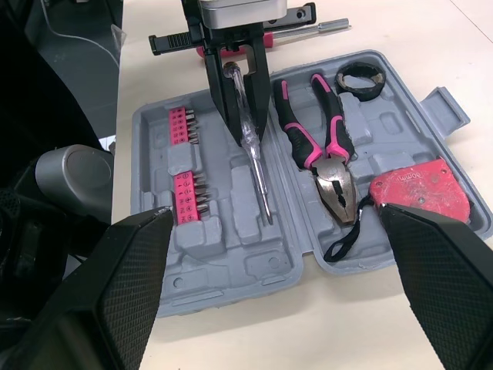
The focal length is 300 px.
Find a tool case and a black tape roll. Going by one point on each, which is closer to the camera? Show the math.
Tool case: at (228, 257), depth ≈ 21.6 cm
Black tape roll: at (358, 68), depth ≈ 28.6 cm
Compare the depths: 21.6 < 28.6
Answer: tool case
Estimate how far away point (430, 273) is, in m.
0.073
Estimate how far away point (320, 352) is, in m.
0.184
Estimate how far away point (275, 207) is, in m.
0.226
